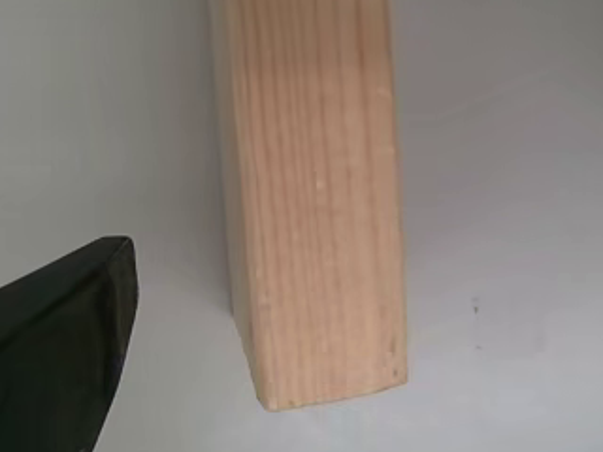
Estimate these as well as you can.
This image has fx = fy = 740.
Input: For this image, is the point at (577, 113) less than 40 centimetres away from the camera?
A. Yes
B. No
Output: A
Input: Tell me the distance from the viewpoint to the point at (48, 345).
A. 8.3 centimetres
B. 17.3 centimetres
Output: A
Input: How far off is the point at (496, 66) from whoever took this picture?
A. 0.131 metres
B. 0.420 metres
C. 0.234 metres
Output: C
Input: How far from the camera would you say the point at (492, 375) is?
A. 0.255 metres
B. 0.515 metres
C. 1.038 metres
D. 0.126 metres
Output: A
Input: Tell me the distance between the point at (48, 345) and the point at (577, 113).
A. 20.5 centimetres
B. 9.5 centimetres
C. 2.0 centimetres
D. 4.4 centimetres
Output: A
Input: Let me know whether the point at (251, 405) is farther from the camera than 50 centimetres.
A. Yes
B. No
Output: B
